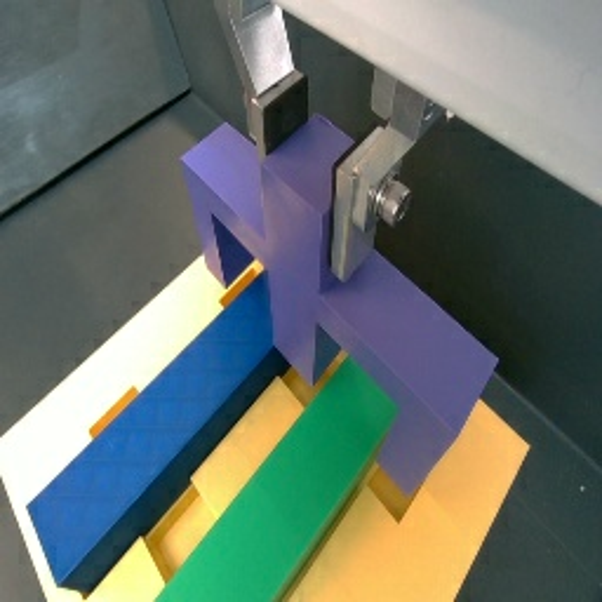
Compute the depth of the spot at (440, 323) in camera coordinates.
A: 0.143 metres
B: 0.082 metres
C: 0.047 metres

A: 0.143 metres

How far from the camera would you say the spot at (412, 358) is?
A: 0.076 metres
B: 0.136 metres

B: 0.136 metres

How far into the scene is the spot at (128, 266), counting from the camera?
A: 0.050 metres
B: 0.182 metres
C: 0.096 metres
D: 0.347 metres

D: 0.347 metres

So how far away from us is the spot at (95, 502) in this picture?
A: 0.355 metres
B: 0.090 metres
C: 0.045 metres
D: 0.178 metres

D: 0.178 metres

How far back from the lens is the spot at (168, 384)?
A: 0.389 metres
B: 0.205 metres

B: 0.205 metres

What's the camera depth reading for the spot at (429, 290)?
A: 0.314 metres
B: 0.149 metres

A: 0.314 metres

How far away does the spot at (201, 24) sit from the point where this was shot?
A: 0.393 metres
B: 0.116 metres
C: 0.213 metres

A: 0.393 metres

